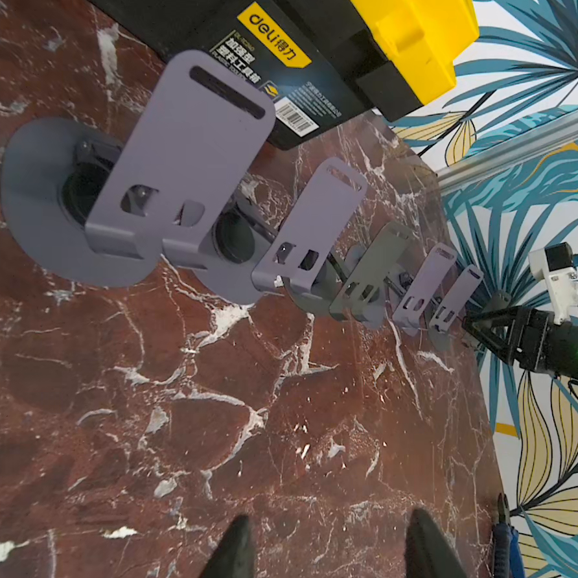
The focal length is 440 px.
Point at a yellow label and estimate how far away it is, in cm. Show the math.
Pixel: (255, 19)
Edges: (246, 9), (303, 67)
Span in pixels = sqrt((303 - 246)^2 + (67 - 9)^2) = 81 px
Actual span ≈ 4.9 cm
Depth = focal length * actual span / span in pixels = 440 * 4.9 / 81 = 26.6 cm
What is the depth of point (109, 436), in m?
0.207
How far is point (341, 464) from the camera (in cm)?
35.4
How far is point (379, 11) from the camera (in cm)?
25.0
